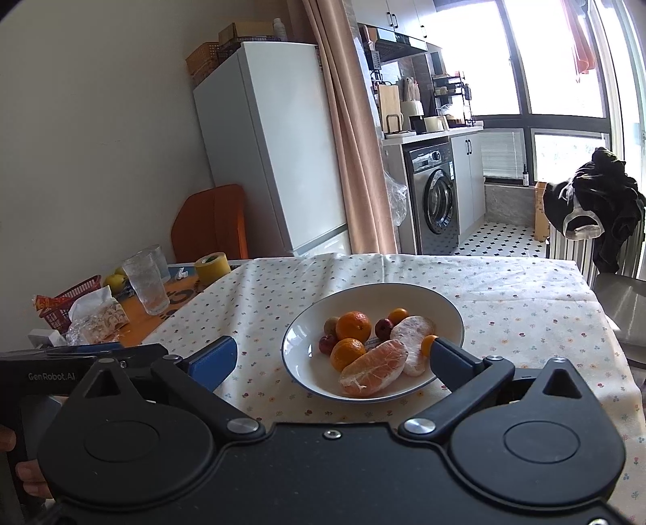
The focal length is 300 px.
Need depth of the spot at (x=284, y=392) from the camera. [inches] Roughly 12.3 in.
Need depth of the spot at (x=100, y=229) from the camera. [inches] Roughly 40.9 in.
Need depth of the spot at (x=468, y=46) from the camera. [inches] Roughly 79.2 in.
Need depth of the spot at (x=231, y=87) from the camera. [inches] Roughly 39.2 in.
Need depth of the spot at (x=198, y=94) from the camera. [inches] Roughly 46.6 in.
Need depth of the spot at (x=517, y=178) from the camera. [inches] Roughly 90.7 in.
